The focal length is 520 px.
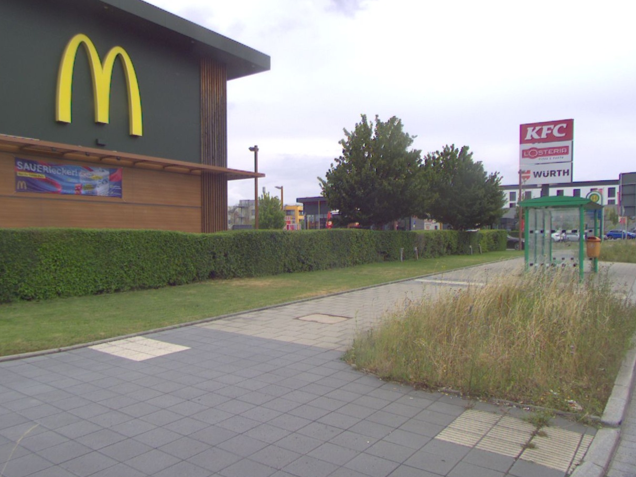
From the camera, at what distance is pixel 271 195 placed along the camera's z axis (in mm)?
48264

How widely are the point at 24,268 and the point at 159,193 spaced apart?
10495 mm

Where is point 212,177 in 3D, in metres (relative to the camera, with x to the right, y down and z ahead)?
(-4.63, -2.54, 22.48)

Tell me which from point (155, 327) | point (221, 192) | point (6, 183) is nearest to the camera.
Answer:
point (155, 327)

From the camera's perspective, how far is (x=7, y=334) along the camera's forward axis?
6.66 meters

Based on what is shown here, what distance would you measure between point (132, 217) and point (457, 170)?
20.1m

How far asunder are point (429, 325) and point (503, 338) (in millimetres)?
926

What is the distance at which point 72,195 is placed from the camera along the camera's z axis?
16.9 metres

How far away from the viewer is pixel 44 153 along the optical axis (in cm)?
1609

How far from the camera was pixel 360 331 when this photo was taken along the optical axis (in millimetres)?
7751

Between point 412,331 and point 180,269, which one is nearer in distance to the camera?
point 412,331

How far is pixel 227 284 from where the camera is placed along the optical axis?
1335 cm

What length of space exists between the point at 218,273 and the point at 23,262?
5.67 metres

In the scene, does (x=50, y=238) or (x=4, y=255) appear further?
(x=50, y=238)

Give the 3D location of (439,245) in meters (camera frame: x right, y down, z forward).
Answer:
(6.59, 0.39, 29.38)

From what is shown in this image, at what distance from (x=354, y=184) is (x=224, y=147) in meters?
5.96

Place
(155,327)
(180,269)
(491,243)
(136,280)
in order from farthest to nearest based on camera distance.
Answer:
(491,243) → (180,269) → (136,280) → (155,327)

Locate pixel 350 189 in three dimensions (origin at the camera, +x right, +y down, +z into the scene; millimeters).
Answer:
(1386, -2063, 23157)

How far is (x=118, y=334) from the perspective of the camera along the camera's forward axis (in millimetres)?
7178

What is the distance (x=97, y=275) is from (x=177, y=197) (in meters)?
10.1

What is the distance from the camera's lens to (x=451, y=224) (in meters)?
33.5

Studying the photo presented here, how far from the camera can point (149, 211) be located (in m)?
19.6

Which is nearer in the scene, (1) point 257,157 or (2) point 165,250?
(2) point 165,250
